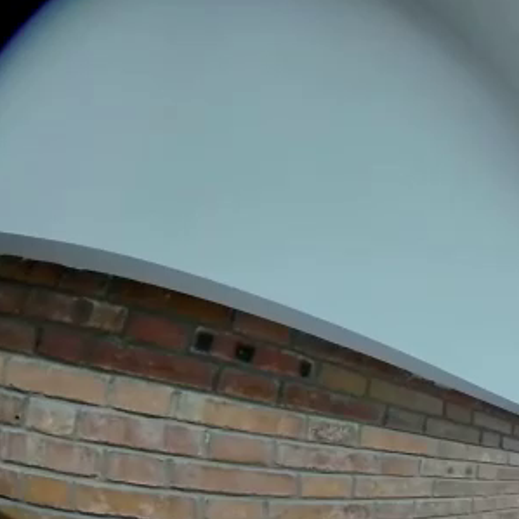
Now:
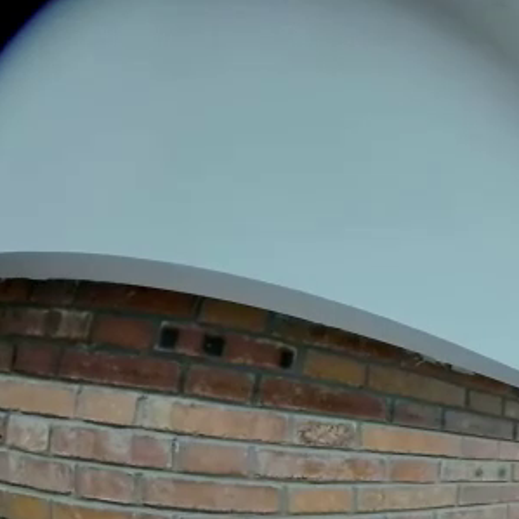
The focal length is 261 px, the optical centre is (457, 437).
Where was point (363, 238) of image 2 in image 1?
[381, 282]
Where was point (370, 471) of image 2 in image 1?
[366, 465]
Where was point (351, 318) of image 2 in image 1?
[366, 344]
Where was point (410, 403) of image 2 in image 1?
[400, 411]
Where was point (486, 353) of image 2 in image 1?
[465, 377]
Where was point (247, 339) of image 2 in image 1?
[274, 350]
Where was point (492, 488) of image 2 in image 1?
[460, 484]
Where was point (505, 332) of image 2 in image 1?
[480, 360]
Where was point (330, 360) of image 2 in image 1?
[340, 372]
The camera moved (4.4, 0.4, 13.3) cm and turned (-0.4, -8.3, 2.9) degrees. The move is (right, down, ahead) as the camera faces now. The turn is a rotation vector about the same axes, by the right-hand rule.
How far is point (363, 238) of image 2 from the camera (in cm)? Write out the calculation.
Same point in image 1: (381, 282)
Lens distortion: too large to triangulate
Depth ≈ 31.2 cm
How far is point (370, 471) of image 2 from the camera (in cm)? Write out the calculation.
Same point in image 1: (366, 465)
Lens distortion: small
With the camera's turn undone = (366, 465) rotated by (0.4, 8.3, -2.9) degrees = (408, 466)
Parallax in x = 408 - 370 = 38 px
Pixels from centre = 408 - 457 = -49 px
Depth = (focal length · move right - pixels from centre · move ahead) / parallax = (261 · 4.4 - (-49) · 13.3) / 38 = (1148.4 - (-651.7)) / 38 = 1800.1 / 38 = 47.4 cm
